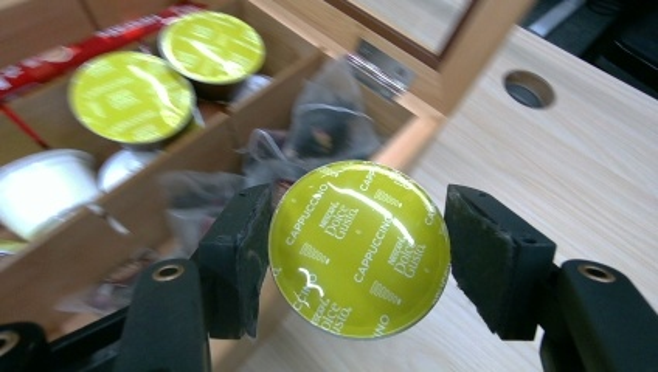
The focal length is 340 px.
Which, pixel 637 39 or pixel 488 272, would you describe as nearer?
pixel 488 272

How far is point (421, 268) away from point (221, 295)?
0.05 meters

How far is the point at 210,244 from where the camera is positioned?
0.07m

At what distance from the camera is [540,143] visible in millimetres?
277

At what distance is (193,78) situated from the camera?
174mm

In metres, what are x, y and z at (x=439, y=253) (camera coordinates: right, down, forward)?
(0.028, 0.017, 0.085)

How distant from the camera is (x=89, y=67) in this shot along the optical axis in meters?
0.17

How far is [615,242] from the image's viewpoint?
0.24 meters

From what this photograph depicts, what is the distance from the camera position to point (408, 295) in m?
0.08

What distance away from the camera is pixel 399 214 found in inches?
3.36

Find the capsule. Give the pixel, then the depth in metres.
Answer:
(357, 250), 0.083 metres

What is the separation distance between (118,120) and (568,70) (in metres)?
0.39

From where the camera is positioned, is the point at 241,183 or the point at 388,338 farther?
the point at 388,338

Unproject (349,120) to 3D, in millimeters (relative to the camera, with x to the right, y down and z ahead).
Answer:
(11, -34, 175)

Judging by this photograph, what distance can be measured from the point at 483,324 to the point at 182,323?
0.20 metres

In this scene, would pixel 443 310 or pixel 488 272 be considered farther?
pixel 443 310

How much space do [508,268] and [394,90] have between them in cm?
13.4

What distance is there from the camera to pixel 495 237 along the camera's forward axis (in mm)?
74
